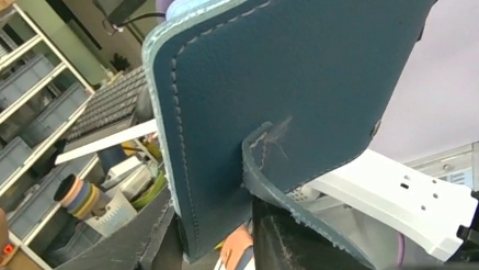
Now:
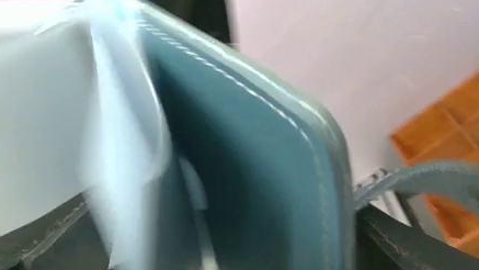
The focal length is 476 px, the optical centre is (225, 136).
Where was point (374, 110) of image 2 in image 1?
out of view
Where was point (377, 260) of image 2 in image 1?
on the gripper
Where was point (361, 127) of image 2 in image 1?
out of view
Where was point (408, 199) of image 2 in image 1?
out of view
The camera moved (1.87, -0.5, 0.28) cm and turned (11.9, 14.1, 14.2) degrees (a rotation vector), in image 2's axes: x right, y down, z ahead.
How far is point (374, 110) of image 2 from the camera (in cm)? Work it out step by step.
Match in image 1: out of view, so can't triangulate
Depth by eye ≈ 73.1 cm
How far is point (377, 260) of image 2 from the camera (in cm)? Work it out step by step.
Match in image 1: it moves with the camera, so can't triangulate
Depth by eye ≈ 9.8 cm
